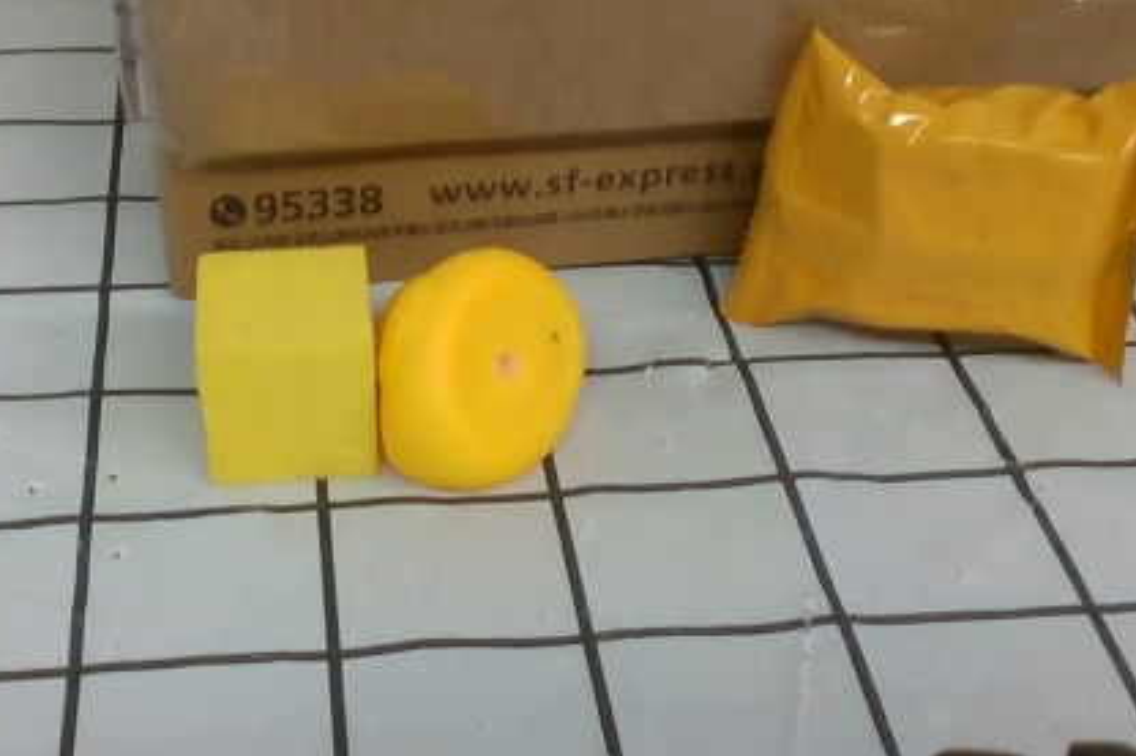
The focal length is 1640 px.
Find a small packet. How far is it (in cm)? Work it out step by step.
Position in the image: (957, 192)
Endpoints: (937, 331), (971, 88)
Apparent size = √((971 − 937)² + (331 − 88)²) = 245 px
True size ≈ 5.4 cm
Depth = focal length × true size / apparent size = 1640 × 5.4 / 245 = 36.1 cm
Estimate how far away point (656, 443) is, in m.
0.355
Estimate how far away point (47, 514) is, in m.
0.338
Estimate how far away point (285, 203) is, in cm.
37.6
